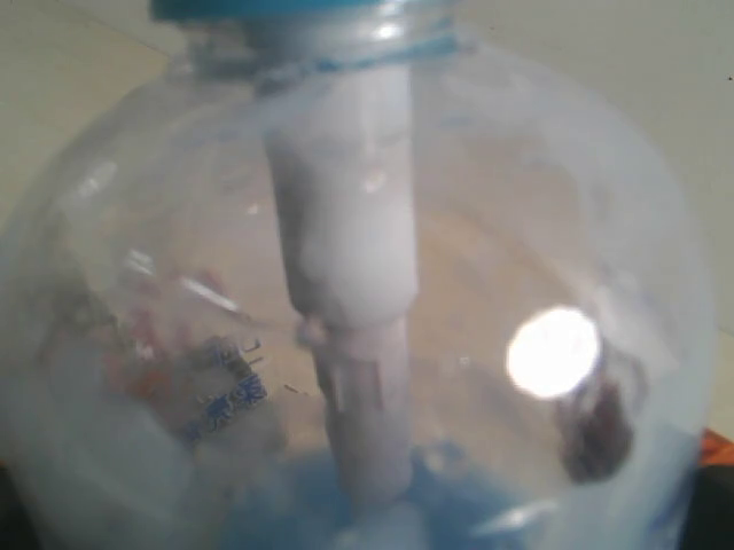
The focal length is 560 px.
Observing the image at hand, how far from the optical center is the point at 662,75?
15.43 inches

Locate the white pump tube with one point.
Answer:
(350,264)

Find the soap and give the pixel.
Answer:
(305, 510)

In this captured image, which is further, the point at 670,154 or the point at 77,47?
the point at 77,47

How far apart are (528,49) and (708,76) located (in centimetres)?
12.3

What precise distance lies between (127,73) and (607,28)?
432 mm

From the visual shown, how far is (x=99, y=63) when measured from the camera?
56.1cm

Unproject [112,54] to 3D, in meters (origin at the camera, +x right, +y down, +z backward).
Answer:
(-0.261, -0.206, -0.590)

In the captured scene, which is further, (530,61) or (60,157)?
(530,61)

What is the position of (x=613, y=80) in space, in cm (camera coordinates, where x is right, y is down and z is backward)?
(17.8, -12.4, -41.0)

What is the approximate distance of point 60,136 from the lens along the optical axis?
0.428 meters

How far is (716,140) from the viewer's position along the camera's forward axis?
1.275ft

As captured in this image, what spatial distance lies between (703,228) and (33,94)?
1.761 ft

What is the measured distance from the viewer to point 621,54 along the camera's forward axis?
0.401 m

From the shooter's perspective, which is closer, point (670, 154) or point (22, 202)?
point (22, 202)

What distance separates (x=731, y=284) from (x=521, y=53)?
0.756ft

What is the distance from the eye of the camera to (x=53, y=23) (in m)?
0.623

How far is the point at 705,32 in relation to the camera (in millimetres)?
370

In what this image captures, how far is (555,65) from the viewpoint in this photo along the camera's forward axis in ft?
1.397
